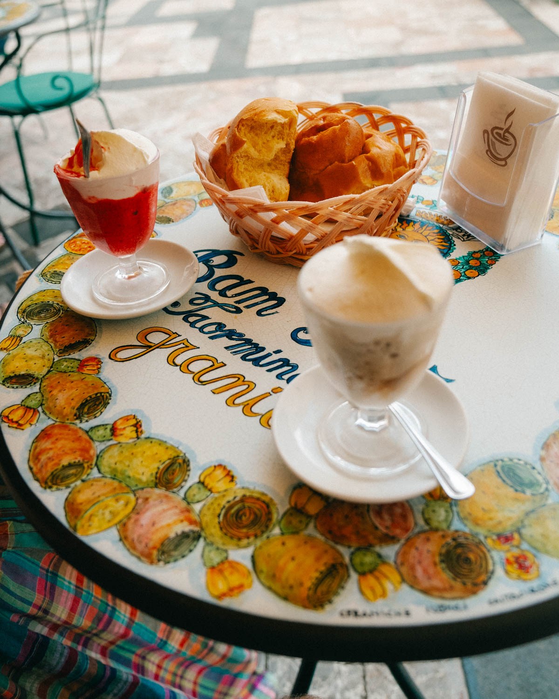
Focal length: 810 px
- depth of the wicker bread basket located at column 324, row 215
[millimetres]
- ~643 millimetres
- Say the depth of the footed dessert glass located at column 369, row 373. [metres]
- ~0.483 metres
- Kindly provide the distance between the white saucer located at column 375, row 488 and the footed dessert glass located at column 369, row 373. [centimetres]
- ~7.1 centimetres
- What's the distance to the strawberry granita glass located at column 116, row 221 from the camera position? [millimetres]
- ~641 millimetres
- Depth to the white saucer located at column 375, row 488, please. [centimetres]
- ~49.4 centimetres
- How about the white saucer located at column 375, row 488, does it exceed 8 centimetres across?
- yep
